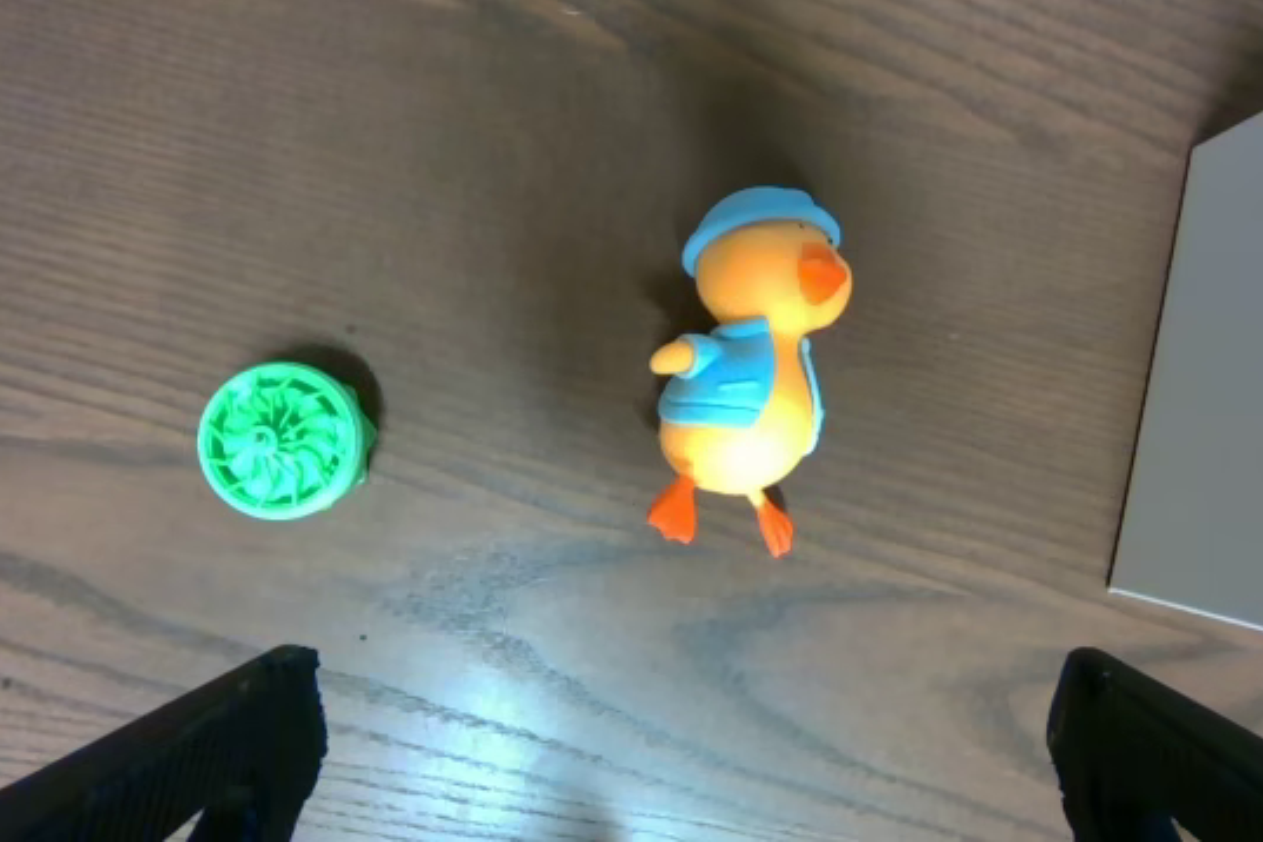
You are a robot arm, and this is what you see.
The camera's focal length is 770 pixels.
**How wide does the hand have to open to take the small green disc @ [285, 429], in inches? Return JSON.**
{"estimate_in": 2.1}

